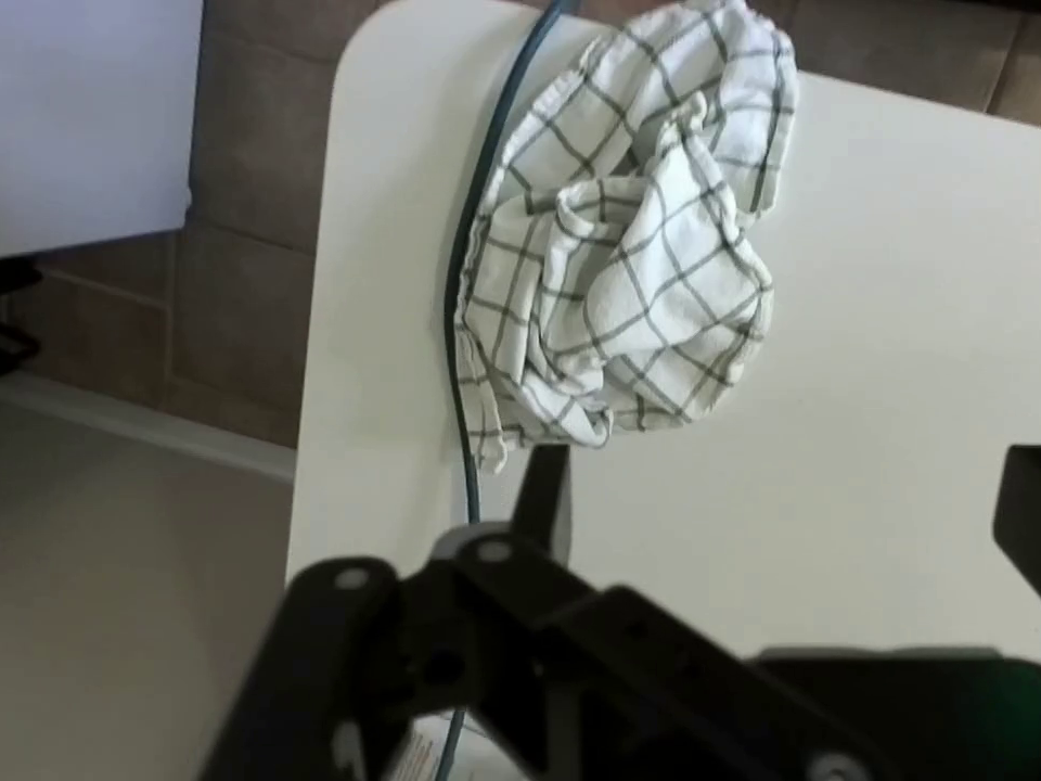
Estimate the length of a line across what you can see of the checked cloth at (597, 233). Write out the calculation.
Physical span ~ 18.2 cm
Edge pixels: (473, 219), (756, 253)
Span in the image = sqrt((756 - 473)**2 + (253 - 219)**2) = 285 px
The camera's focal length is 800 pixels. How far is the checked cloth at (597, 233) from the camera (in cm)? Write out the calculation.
Depth = focal length * physical span / span in the image = 800 * 18.2 / 285 = 51.1 cm
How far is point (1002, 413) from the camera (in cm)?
52.3
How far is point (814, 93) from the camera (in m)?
0.481
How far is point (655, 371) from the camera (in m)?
0.536
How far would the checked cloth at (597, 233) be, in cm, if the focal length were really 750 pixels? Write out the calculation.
Depth = focal length * physical span / span in the image = 750 * 18.2 / 285 = 47.9 cm
